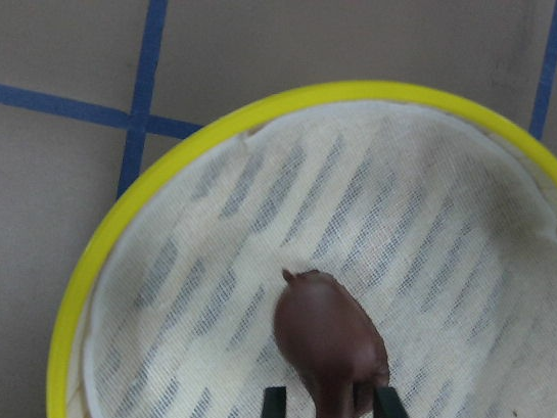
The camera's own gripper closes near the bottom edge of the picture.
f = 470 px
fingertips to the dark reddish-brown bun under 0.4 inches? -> No.
